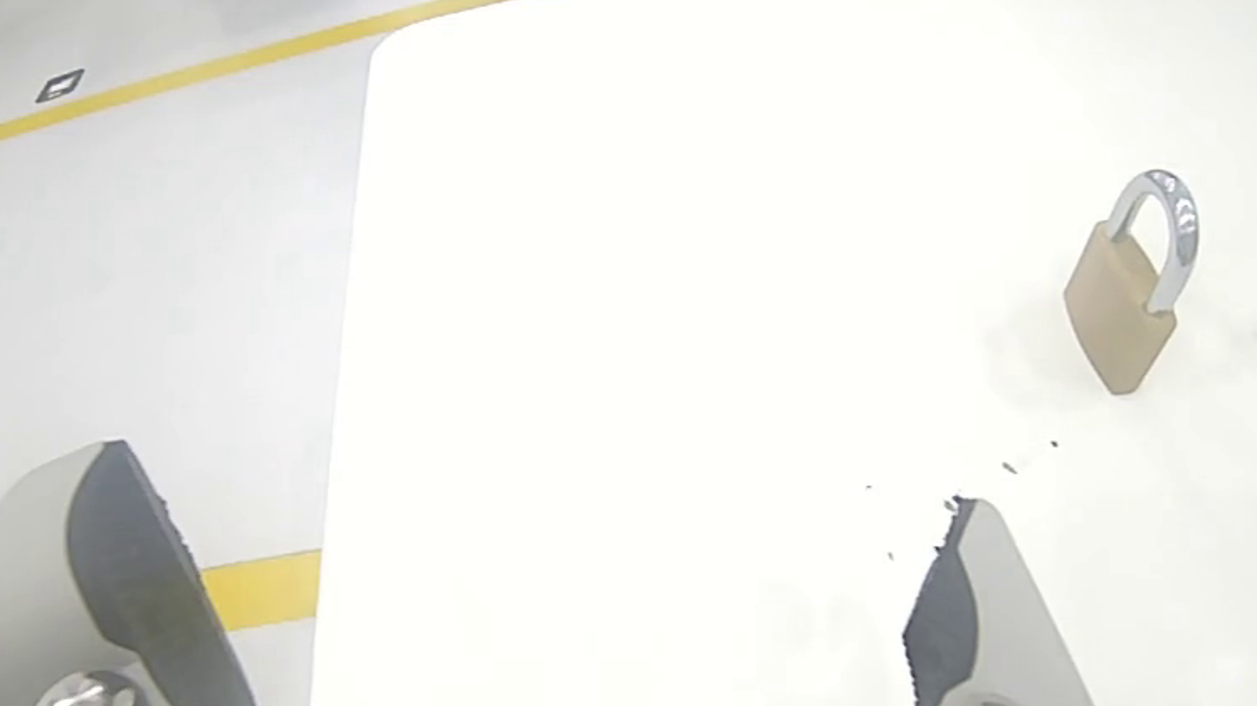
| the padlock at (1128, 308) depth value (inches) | 9.2 |
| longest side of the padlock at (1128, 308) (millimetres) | 61 |
